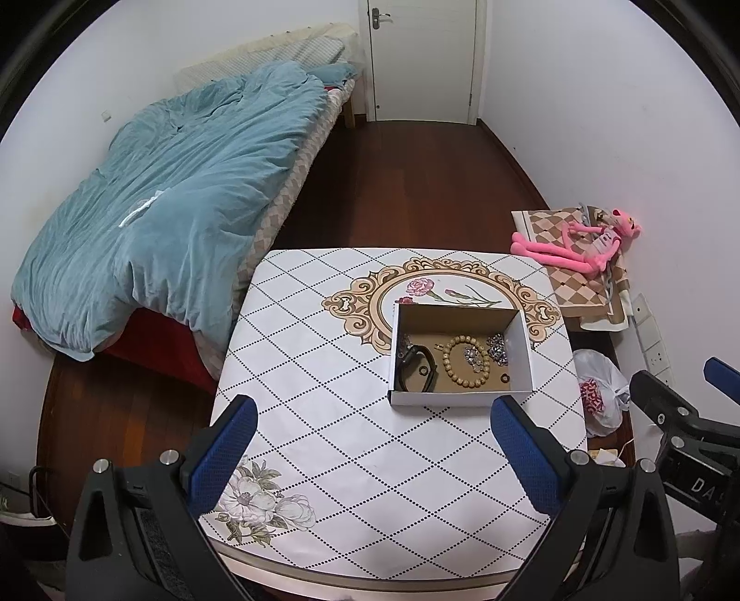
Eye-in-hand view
(1) From the viewpoint of this shot, is the spot at column 420, row 506 under 0.6 m away? Return a boolean.
Solution: True
(2) Quick one: depth of the spot at column 213, row 171 in metres? Reply in plain English.
Solution: 0.481 m or so.
(3) Tell me the distance from the viewpoint to the spot at column 525, row 187. I need it in metres. Reply in plain English.
Solution: That's 1.377 m.
(4) So which is further, the spot at column 595, row 284 or the spot at column 201, row 193? Reply in plain English.
Solution: It's the spot at column 595, row 284.
(5) The spot at column 505, row 383 nearer to the lens than the spot at column 613, row 291? Return a boolean.
Solution: True
